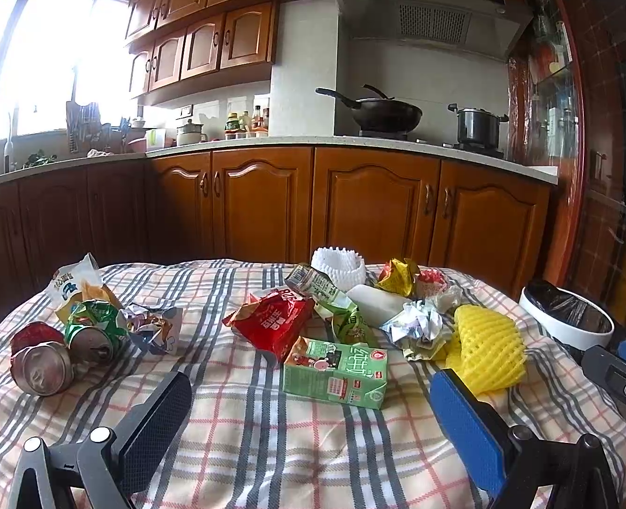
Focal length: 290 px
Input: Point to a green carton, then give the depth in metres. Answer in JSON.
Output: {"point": [335, 373], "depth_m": 0.214}
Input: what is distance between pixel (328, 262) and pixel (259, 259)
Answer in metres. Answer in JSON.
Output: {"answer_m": 0.814}
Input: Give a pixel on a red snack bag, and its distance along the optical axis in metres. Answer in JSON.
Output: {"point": [272, 318], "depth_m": 0.296}
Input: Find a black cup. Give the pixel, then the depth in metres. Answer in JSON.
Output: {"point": null, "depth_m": null}
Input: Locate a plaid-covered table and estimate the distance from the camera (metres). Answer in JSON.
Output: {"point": [298, 475], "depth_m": 0.147}
